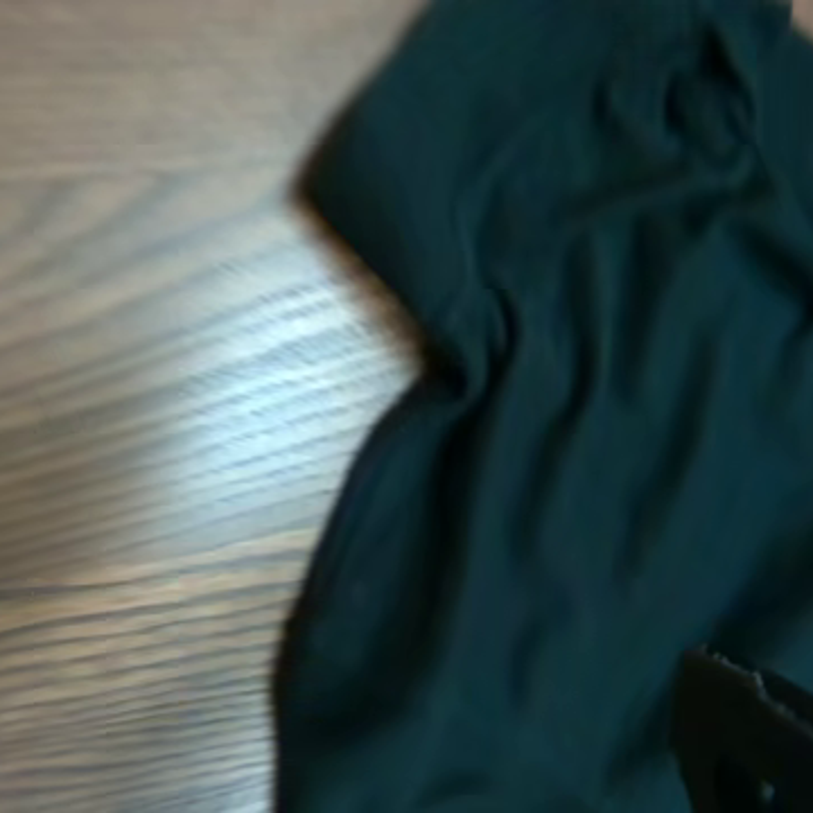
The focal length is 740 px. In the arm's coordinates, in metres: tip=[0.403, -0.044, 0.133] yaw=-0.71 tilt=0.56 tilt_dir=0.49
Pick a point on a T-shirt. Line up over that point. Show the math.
T-shirt: at (696, 224)
Going straight down, the gripper lands at: (220, 542)
Error right in the image ≈ 0.177 m
Error up in the image ≈ 0.118 m
Image right, in the arm's axes = (cos(yaw), sin(yaw)) = (cos(-0.71), sin(-0.71)) = (0.758, -0.652)
Image up, in the arm's axes = (-sin(yaw), cos(yaw)) = (0.652, 0.758)
Move = error right · image right + error up · image up = 0.177 · (0.758, -0.652) + 0.118 · (0.652, 0.758) = (0.211, -0.026) m
Target = tip + move = (0.403, -0.044) + (0.211, -0.026) = (0.614, -0.070) m
Distance to move = √(0.211² + (-0.026)²) = 0.213 m
Lined up already (within 0.02 m)? 0.213 ≥ 0.02, so no
